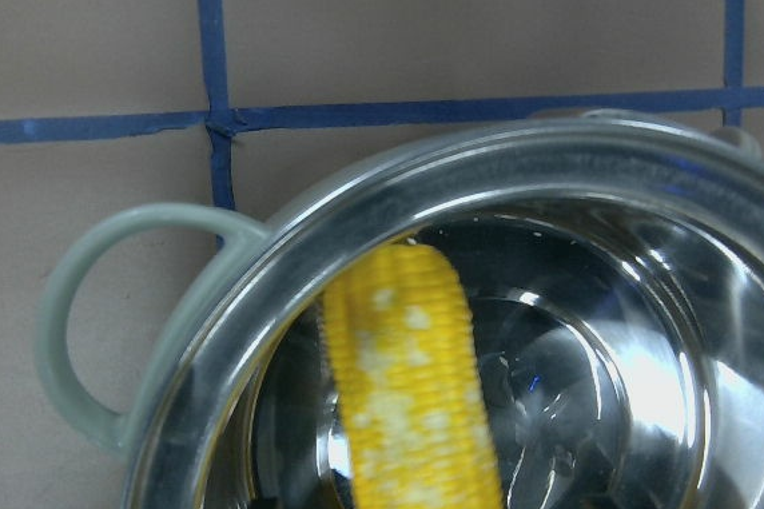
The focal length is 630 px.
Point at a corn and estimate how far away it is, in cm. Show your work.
Position in the image: (396, 311)
Edge pixels: (350, 448), (486, 424)
Span in pixels = √((486 - 350)² + (448 - 424)²) = 138 px
Actual span ≈ 4.5 cm
Depth = focal length × actual span / span in pixels = 630 × 4.5 / 138 = 20.5 cm
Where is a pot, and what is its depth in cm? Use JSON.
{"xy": [621, 245], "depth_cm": 23.4}
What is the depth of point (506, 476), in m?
0.279
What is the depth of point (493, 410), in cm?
27.2
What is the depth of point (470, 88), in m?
0.277
